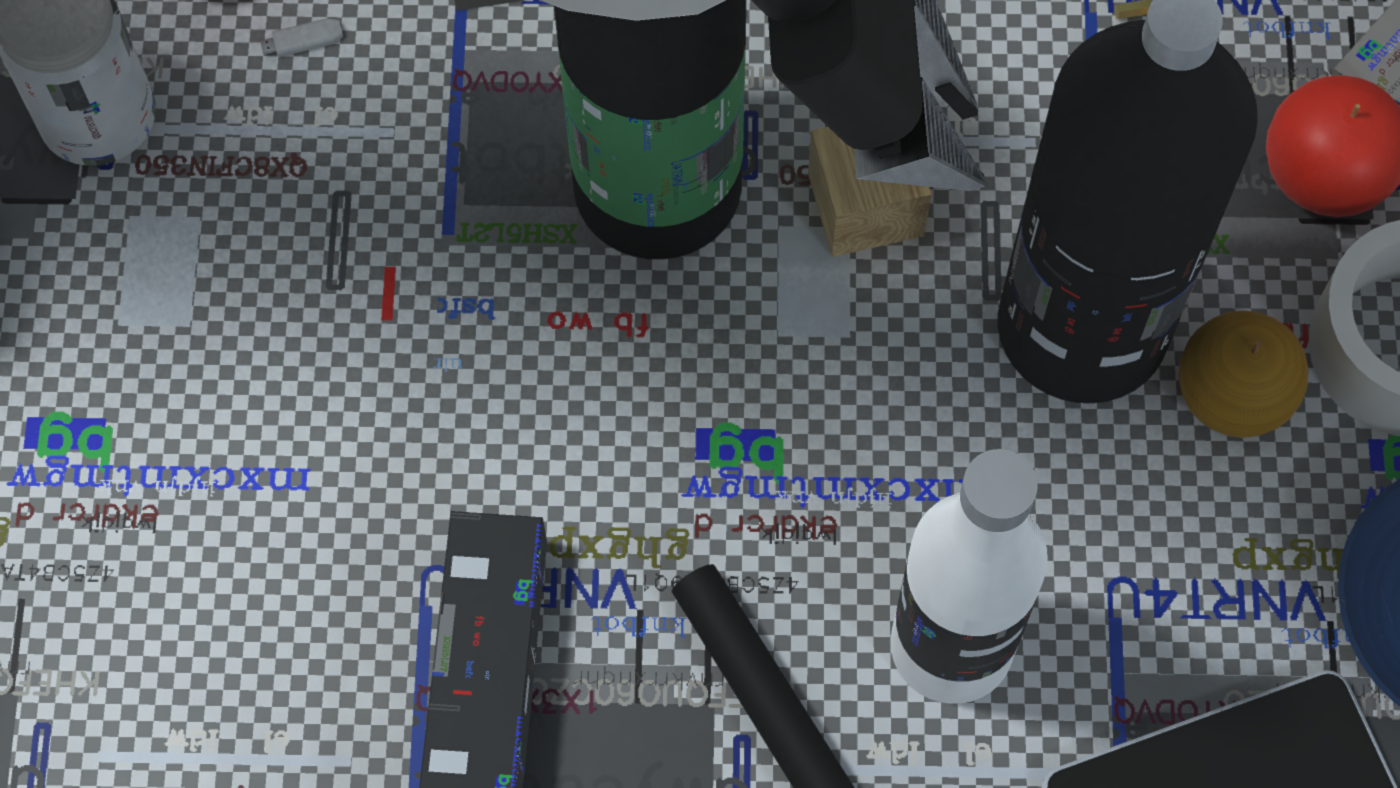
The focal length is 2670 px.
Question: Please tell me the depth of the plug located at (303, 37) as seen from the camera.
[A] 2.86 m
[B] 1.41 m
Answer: B

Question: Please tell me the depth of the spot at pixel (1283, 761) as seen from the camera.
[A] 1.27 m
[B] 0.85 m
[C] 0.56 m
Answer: A

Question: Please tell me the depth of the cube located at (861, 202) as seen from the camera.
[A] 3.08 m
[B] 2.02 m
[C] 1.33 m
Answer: C

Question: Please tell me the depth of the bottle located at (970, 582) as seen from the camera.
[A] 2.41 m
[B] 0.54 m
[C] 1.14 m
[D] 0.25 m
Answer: C

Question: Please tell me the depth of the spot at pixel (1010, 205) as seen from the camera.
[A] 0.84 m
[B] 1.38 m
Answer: B

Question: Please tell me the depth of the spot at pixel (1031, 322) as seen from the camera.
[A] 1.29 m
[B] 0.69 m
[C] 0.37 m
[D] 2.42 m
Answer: A

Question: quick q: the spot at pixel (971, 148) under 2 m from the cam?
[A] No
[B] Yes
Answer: B

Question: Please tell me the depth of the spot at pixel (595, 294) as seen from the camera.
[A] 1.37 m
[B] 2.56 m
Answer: A

